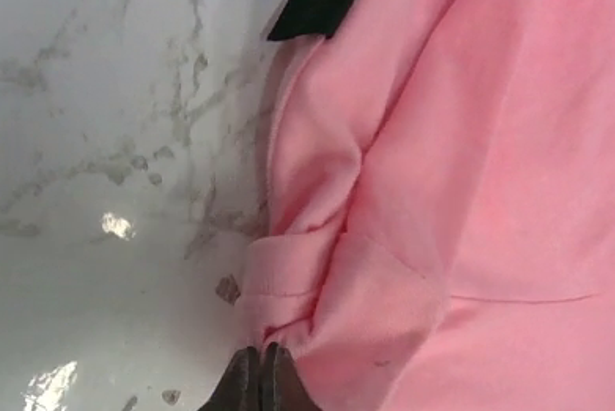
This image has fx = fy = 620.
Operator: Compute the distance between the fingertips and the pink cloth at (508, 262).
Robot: 11.3 centimeters
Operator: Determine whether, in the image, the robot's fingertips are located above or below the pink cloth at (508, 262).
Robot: below
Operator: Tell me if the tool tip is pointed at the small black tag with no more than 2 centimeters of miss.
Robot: no
